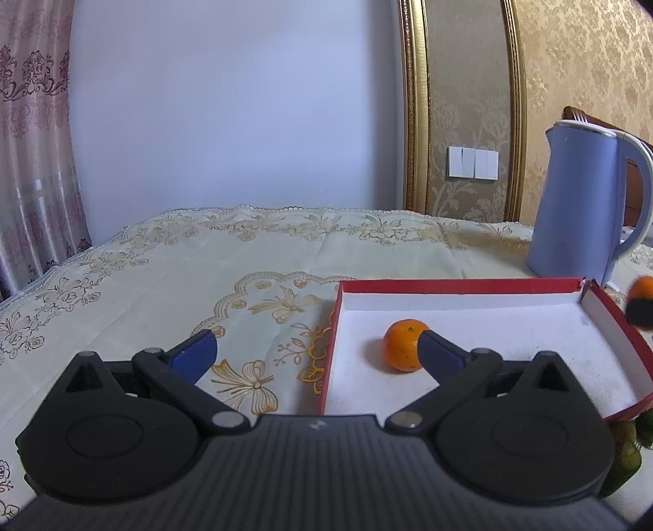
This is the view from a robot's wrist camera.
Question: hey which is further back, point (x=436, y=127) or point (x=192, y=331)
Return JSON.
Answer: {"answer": "point (x=436, y=127)"}

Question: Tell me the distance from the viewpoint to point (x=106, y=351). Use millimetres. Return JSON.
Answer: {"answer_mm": 251}

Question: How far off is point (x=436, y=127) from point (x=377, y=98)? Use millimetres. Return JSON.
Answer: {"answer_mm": 199}

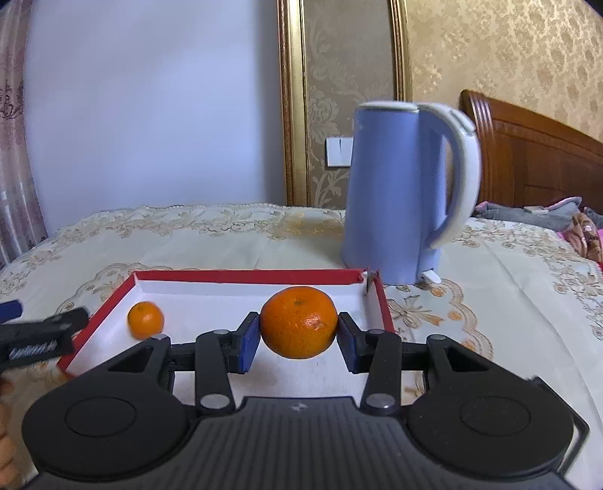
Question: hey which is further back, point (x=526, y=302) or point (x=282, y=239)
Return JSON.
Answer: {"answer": "point (x=282, y=239)"}

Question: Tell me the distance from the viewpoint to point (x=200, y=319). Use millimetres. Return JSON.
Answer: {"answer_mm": 308}

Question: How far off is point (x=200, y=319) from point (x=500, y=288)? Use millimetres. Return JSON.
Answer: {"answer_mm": 407}

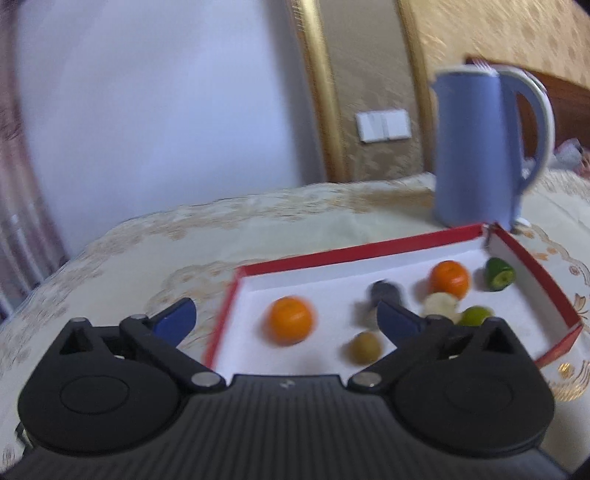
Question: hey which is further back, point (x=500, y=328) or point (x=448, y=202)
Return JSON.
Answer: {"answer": "point (x=448, y=202)"}

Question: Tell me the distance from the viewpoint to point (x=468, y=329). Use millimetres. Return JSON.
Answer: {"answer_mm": 76}

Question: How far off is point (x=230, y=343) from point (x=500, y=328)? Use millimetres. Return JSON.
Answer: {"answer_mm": 229}

